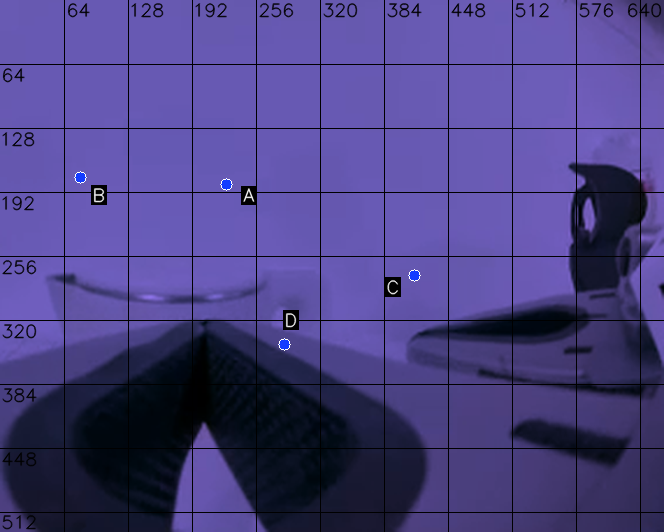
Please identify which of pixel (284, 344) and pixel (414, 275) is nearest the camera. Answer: Pixel (284, 344), by the look of it.
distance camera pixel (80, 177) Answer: 544 mm from the camera.
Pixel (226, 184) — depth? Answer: Depth: 701 mm.
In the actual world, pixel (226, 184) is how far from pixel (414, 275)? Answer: roughly 570 mm
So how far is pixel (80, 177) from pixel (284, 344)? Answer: Best guess: 663 mm.
